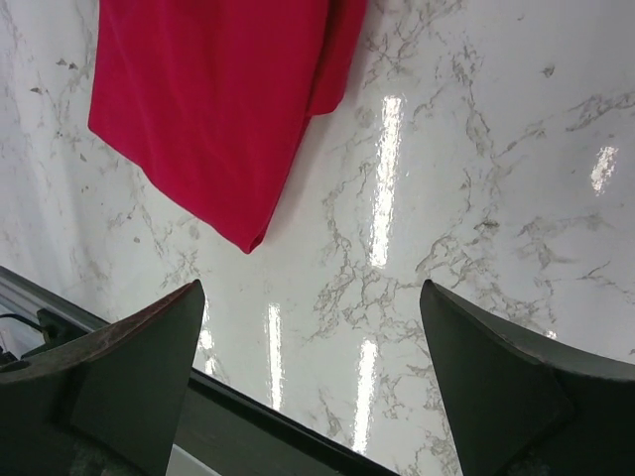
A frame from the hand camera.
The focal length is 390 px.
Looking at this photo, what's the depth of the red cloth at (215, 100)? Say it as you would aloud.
Twenty-four centimetres
